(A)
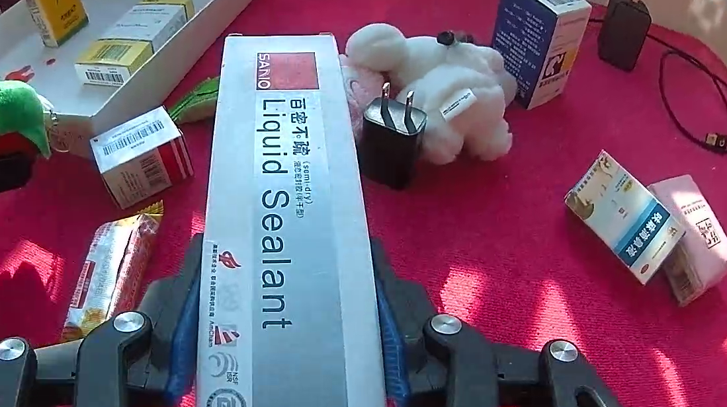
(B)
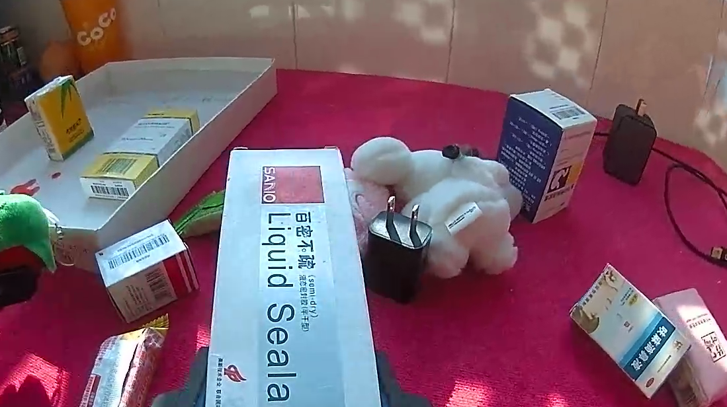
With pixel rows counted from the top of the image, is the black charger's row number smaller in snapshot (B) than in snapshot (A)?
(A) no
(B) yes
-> A
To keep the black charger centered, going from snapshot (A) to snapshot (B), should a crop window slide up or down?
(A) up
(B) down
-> B
